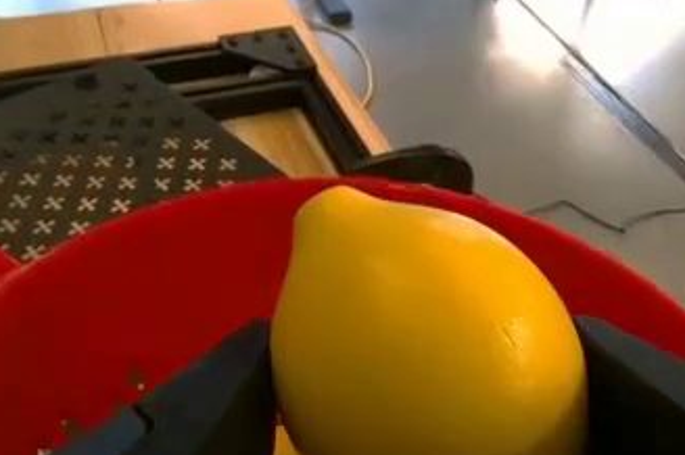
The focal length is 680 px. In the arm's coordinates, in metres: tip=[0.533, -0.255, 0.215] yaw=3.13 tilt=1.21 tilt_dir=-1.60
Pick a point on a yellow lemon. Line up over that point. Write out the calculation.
Yellow lemon: pixel (431, 370)
Going straight down, the gripper lands at: (435, 342)
Error right in the picture ≈ -0.005 m
Error up in the picture ≈ -0.020 m
Picture right, in the arm's axes = (cos(yaw), sin(yaw)) = (cos(3.13), sin(3.13)) = (-1.000, 0.012)
Picture up, in the arm's axes = (-sin(yaw), cos(yaw)) = (-0.012, -1.000)
Move = error right * picture right + error up * picture up = -0.005 * (-1.000, 0.012) + (-0.020) * (-0.012, -1.000) = (0.005, 0.020) m
Target = tip + move = (0.533, -0.255) + (0.005, 0.020) = (0.538, -0.235) m
Length of the move = sqrt(0.005^2 + 0.020^2) = 0.021 m
Lined up before moving (within 0.02 m)? 0.021 >= 0.02, so no
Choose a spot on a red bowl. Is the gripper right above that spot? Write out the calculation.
Red bowl: pixel (1, 370)
Going straight down, the gripper lands at: (435, 342)
Error right in the picture ≈ -0.074 m
Error up in the picture ≈ 0.001 m
Picture right, in the arm's axes = (cos(yaw), sin(yaw)) = (cos(3.13), sin(3.13)) = (-1.000, 0.012)
Picture up, in the arm's axes = (-sin(yaw), cos(yaw)) = (-0.012, -1.000)
Move = error right * picture right + error up * picture up = -0.074 * (-1.000, 0.012) + 0.001 * (-0.012, -1.000) = (0.074, -0.002) m
Target = tip + move = (0.533, -0.255) + (0.074, -0.002) = (0.607, -0.257) m
Length of the move = sqrt(0.074^2 + (-0.002)^2) = 0.074 m
Lined up (within 0.02 m)? 0.074 >= 0.02, so no
